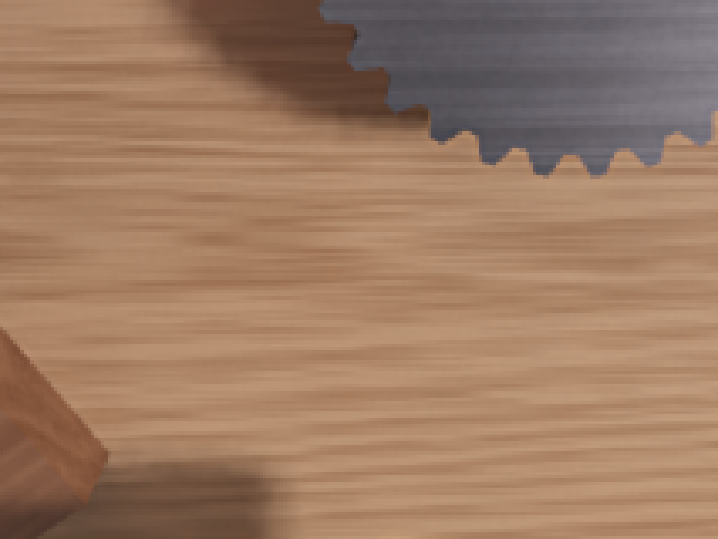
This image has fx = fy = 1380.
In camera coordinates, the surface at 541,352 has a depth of 16.9 cm.
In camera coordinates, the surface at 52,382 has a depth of 17.2 cm.
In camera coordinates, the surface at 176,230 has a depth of 16.6 cm.
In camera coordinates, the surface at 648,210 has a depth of 16.2 cm.
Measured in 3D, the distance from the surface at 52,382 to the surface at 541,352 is 6.0 cm.
